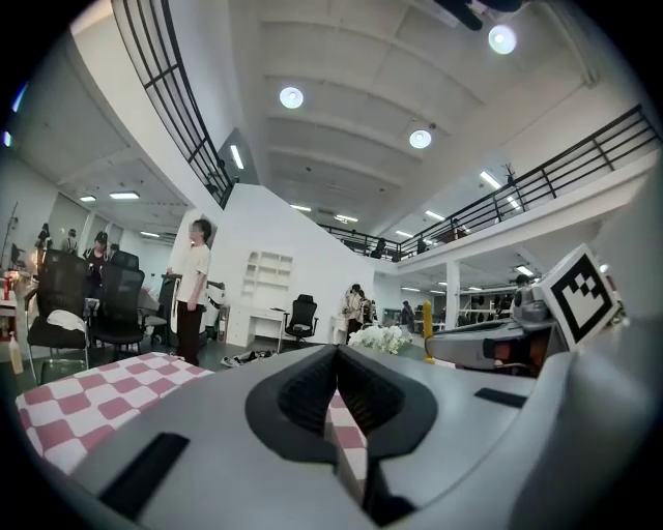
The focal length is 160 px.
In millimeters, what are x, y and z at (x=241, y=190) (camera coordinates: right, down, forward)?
(-2365, -1952, 3439)

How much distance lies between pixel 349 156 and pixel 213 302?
5.91 meters

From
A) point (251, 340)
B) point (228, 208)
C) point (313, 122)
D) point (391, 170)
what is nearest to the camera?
point (251, 340)

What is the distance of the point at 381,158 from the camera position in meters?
4.77

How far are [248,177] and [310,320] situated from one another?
19.068ft

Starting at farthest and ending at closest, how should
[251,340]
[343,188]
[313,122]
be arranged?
[343,188] > [313,122] > [251,340]

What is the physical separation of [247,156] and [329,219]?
17.043 feet

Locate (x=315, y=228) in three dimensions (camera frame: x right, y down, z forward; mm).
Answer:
(-454, -929, 3652)

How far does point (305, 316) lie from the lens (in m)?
3.07

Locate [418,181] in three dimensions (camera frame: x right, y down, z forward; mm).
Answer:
(3010, -3098, 4868)

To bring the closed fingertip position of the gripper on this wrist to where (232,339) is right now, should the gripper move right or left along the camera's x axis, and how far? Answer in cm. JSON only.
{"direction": "left", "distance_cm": 181.9}

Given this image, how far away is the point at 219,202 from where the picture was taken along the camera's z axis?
3.35m

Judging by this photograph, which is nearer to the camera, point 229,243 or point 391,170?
point 229,243

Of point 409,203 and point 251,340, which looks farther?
point 409,203

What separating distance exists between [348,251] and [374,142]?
3816 millimetres

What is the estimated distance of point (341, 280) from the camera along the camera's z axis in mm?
3640

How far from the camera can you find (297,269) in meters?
3.35

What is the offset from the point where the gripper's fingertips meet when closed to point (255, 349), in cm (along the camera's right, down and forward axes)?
(-139.6, 139.2, 229.0)

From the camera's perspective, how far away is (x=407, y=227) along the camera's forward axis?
7.15 meters

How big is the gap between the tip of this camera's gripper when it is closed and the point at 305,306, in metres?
3.16

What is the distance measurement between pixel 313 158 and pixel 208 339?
245.35 inches

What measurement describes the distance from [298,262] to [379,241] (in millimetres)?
3463

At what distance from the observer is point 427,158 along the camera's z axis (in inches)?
169.68

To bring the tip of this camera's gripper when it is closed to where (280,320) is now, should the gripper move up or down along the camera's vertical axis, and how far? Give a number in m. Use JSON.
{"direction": "down", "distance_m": 0.904}

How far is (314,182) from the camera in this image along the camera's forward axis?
620.8 centimetres

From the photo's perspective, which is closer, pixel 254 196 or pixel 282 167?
pixel 254 196

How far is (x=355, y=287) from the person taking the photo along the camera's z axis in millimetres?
3498
